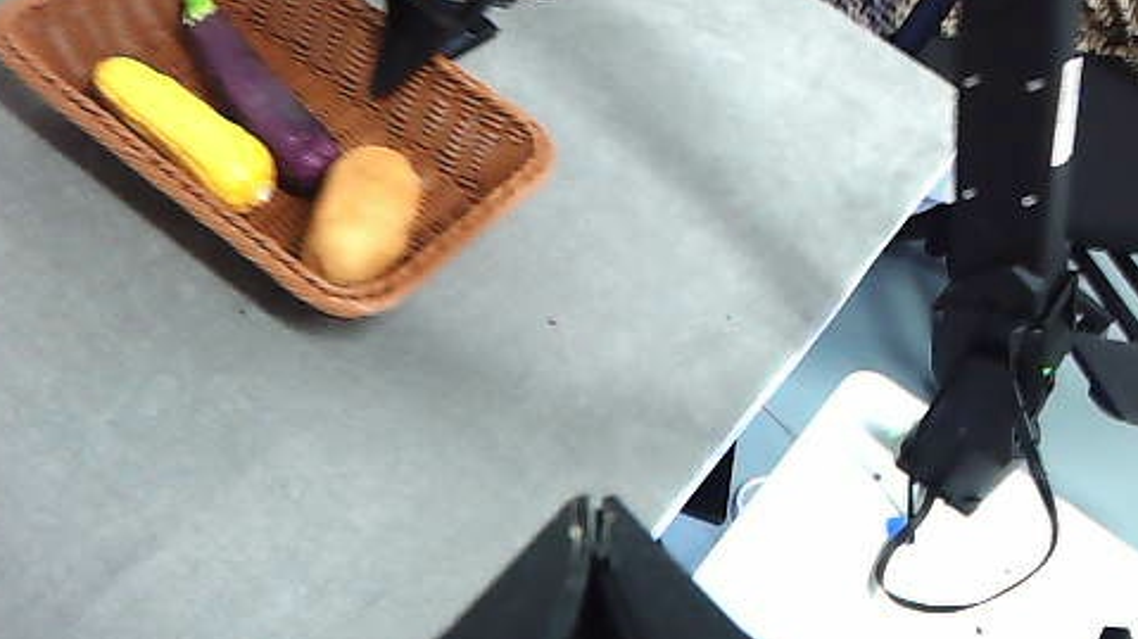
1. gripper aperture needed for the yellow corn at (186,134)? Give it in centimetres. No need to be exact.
That'd be about 4 cm.
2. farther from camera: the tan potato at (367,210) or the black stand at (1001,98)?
the tan potato
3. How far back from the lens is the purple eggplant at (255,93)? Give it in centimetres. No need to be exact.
65 cm, roughly.
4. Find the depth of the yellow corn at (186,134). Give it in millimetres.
Approximately 591 mm.
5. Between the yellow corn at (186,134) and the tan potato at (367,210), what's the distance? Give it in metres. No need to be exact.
Around 0.10 m.
